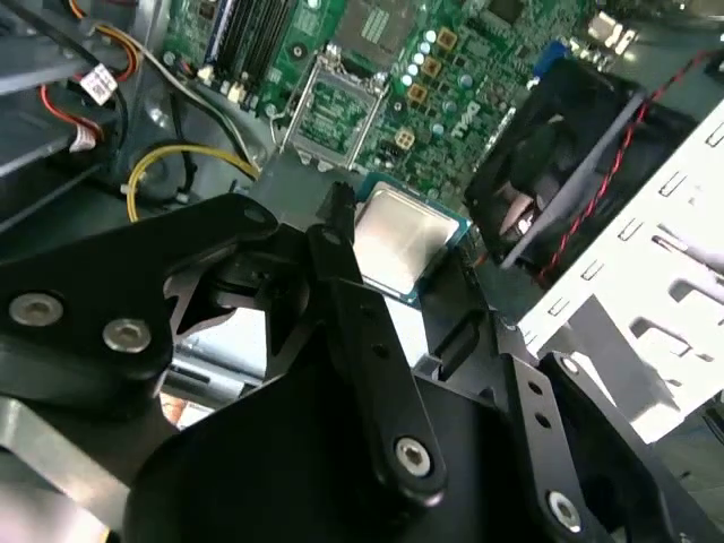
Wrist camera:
I'd like the distance from the camera to the black fan at (542, 158). A rough figure will do. Answer in a sentence. Answer: The depth at the black fan at (542, 158) is 217 millimetres.
distance the spot at pixel (17, 74) and the black fan at (542, 158)
A rough figure will do. Answer in a sentence. Answer: The vector from the spot at pixel (17, 74) to the black fan at (542, 158) has a length of 241 millimetres.
Give me the depth of the spot at pixel (533, 44). A rough figure will do. Answer in a sentence. Answer: The distance between the lens and the spot at pixel (533, 44) is 286 millimetres.
What's the distance from my viewpoint to the spot at pixel (17, 74)? A rough figure will do. Answer in a sentence. Answer: The spot at pixel (17, 74) has a depth from the camera of 192 millimetres.
Could you estimate how far the spot at pixel (485, 208) is from the camera? A rough figure will do. Answer in a sentence. Answer: The estimated depth of the spot at pixel (485, 208) from the camera is 259 millimetres.
How far into the scene is the spot at pixel (529, 230), counting from the camera? A rough figure will do. Answer in a sentence. Answer: The z-distance from the camera to the spot at pixel (529, 230) is 197 millimetres.
Quick one: depth of the spot at pixel (286, 324)? A rough figure will do. Answer in a sentence. Answer: The spot at pixel (286, 324) appears at a camera distance of 109 millimetres.
